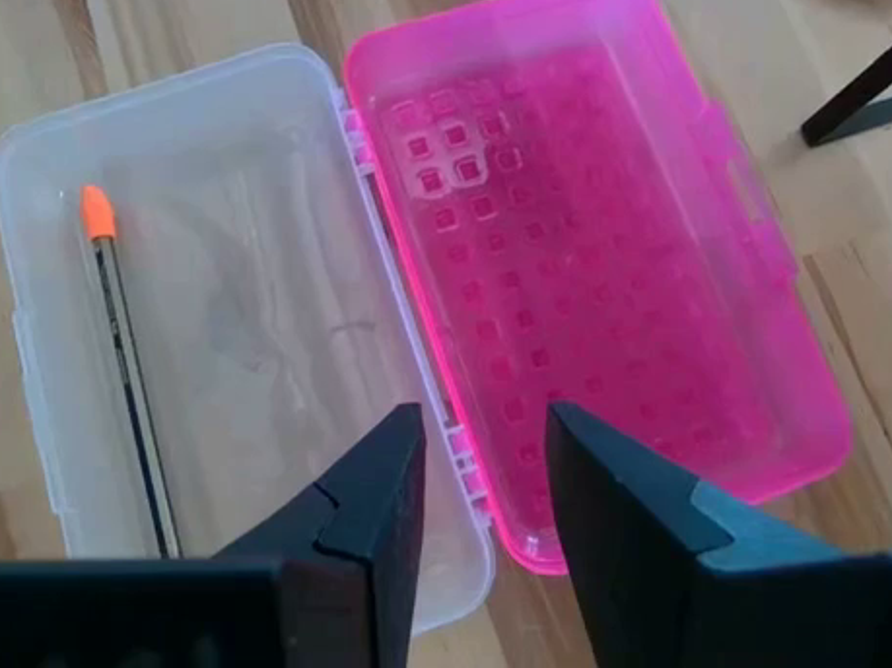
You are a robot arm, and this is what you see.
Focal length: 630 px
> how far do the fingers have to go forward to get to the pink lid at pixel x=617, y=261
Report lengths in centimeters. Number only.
16.2
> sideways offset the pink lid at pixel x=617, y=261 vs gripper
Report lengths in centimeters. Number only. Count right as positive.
6.7
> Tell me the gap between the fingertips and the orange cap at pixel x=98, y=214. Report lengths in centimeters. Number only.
21.8
